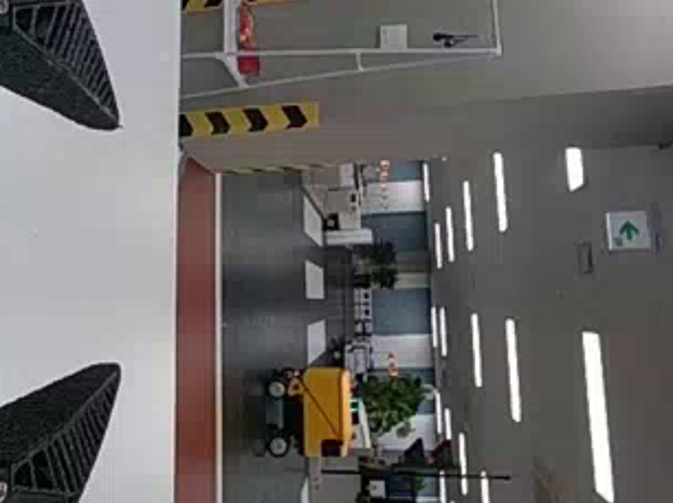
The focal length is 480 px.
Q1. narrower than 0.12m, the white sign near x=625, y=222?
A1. no

